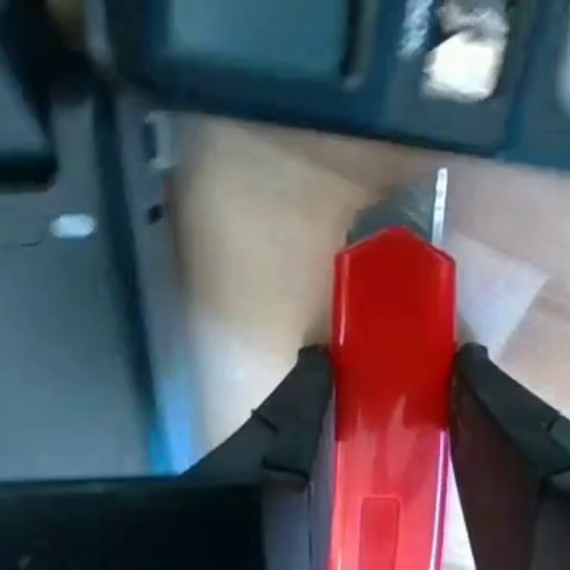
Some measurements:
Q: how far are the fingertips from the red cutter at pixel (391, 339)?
1.5 centimeters
